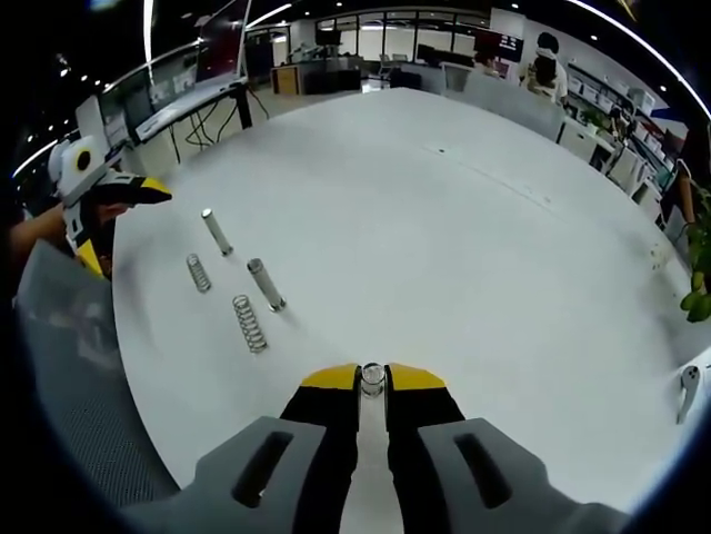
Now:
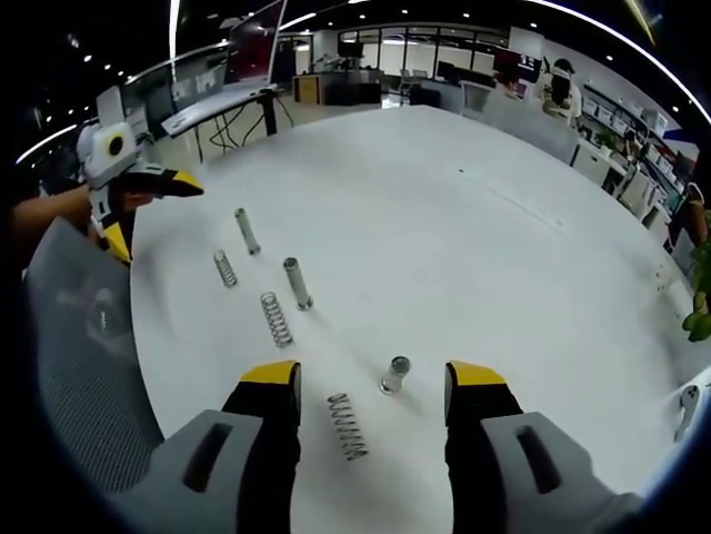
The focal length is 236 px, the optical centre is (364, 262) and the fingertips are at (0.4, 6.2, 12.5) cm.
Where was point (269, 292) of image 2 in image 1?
[241, 294]
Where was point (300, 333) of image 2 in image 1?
[274, 336]
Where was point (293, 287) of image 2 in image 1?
[262, 289]
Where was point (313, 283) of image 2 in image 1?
[286, 281]
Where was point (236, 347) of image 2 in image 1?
[214, 354]
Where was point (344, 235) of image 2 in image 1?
[318, 227]
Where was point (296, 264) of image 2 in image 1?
[261, 265]
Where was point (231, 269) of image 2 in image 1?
[204, 273]
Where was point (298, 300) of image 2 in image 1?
[270, 302]
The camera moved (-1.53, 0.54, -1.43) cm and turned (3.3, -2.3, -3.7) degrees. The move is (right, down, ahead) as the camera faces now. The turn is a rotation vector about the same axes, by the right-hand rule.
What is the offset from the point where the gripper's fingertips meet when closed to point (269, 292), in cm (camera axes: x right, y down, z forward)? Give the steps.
Match in image 1: (241, 294)
Lens distortion: too large to triangulate
Estimated depth ≈ 20.6 cm
Right of the camera ≈ -8.8 cm
Down from the camera ≈ 2.7 cm
Offset = (right, down, depth) - fingertips = (-8.8, 2.7, 20.6) - (0.4, 6.2, 12.5) = (-9.2, -3.5, 8.1) cm
Is that point where the fingertips would close? no
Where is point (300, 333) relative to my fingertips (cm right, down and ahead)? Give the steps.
Match in image 1: (274, 336)
Lens distortion: too large to triangulate
Estimated depth ≈ 19.1 cm
Right of the camera ≈ -5.5 cm
Down from the camera ≈ 6.1 cm
Offset = (right, down, depth) - fingertips = (-5.5, 6.1, 19.1) - (0.4, 6.2, 12.5) = (-5.9, -0.1, 6.6) cm
Is that point where the fingertips would close? no
